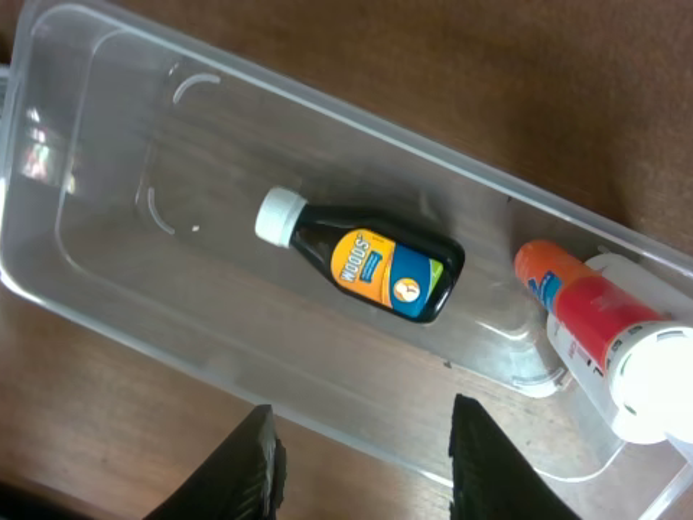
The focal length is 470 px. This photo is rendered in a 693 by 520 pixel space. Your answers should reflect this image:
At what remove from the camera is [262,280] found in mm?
303

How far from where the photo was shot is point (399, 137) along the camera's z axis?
0.578 feet

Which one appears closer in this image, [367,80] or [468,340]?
[367,80]

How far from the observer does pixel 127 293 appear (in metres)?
0.316

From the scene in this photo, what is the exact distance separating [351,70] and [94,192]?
177 millimetres

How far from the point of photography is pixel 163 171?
0.951ft

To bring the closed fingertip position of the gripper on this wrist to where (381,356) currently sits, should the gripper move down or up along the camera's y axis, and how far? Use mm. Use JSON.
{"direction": "down", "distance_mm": 28}

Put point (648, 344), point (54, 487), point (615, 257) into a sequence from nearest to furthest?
1. point (648, 344)
2. point (615, 257)
3. point (54, 487)

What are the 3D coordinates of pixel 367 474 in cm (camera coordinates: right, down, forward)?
(1.5, 15.4, 33.7)

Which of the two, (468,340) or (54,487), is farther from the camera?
(54,487)

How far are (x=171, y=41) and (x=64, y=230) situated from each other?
0.506 ft

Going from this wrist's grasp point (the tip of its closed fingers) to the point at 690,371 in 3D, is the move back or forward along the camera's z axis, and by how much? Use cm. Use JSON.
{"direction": "forward", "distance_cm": 4.3}

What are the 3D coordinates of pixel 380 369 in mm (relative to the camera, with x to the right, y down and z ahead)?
(22, 72, 311)

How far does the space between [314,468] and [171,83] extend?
0.277 meters

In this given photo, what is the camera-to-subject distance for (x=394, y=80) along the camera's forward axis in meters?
0.257

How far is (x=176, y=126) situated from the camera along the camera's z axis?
11.05 inches

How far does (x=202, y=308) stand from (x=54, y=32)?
0.598 ft

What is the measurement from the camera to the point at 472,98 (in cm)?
25.5

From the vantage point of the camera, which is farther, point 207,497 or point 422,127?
point 422,127

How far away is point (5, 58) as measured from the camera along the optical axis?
28.2cm

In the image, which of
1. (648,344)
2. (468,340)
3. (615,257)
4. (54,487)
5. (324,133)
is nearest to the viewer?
(648,344)

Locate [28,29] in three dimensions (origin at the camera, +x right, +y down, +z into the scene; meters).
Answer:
(-0.121, -0.088, 0.176)

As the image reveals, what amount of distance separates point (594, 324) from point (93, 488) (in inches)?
15.57

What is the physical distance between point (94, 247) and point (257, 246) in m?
0.112

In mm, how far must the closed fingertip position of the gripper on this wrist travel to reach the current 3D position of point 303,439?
260

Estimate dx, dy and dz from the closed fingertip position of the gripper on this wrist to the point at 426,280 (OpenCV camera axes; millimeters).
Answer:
(42, -24, 147)

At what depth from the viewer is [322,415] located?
32.7cm
